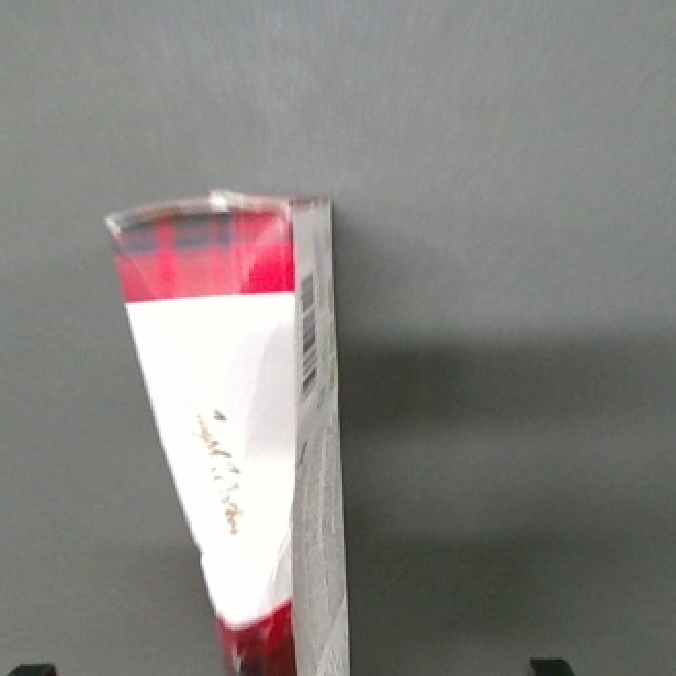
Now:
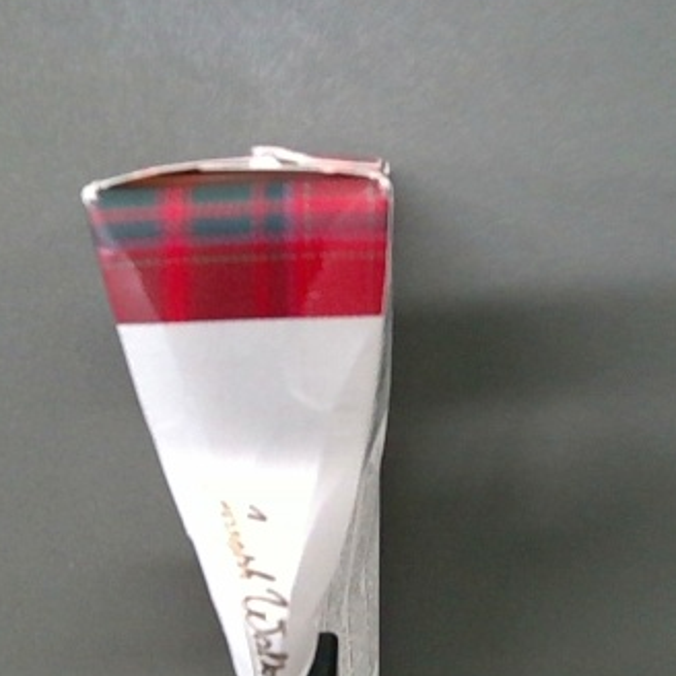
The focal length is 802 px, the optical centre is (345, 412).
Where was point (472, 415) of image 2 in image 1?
[433, 396]
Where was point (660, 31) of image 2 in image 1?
[593, 84]
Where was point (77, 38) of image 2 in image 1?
[119, 72]
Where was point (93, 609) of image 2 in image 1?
[106, 552]
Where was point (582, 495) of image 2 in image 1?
[525, 470]
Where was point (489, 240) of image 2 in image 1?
[450, 249]
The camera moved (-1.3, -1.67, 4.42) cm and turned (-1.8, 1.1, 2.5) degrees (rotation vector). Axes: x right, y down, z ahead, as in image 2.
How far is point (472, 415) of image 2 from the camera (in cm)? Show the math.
Same point in image 1: (433, 396)
Lens distortion: small
Without the rotation = (433, 396) rotated by (1.8, -1.1, -2.5) degrees = (416, 367)
Parallax in x = 416 - 472 = -56 px
Pixels from centre = 416 - 345 = 71 px
Depth = (focal length * move right - pixels from centre * move ahead) / parallax = (802 * (-1.3) - 71 * 4.42) / (-56) = (-1042.6 - 313.82) / (-56) = -1356.42 / (-56) = 24.2 cm
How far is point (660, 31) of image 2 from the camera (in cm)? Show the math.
Same point in image 1: (593, 84)
Lens distortion: small
Without the rotation = (593, 84) rotated by (1.8, -1.1, -2.5) degrees = (564, 46)
Parallax in x = 564 - 660 = -96 px
Pixels from centre = 564 - 345 = 219 px
Depth = (focal length * move right - pixels from centre * move ahead) / parallax = (802 * (-1.3) - 219 * 4.42) / (-96) = (-1042.6 - 967.98) / (-96) = -2010.58 / (-96) = 20.9 cm
